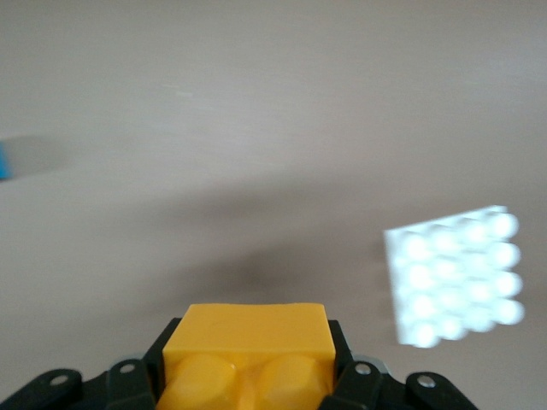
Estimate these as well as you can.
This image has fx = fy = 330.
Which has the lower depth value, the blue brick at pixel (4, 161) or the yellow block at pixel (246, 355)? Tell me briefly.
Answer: The yellow block is nearer the lens.
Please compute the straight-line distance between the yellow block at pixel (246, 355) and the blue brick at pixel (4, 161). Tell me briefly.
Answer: It's about 28.6 cm.
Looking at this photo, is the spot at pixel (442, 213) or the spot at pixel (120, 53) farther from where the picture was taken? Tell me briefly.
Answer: the spot at pixel (442, 213)
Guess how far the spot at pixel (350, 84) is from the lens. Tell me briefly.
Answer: Around 31.0 cm.
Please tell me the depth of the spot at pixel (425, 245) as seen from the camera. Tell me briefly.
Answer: That's 33.7 cm.
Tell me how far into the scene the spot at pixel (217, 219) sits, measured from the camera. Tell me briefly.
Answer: 30.8 cm.
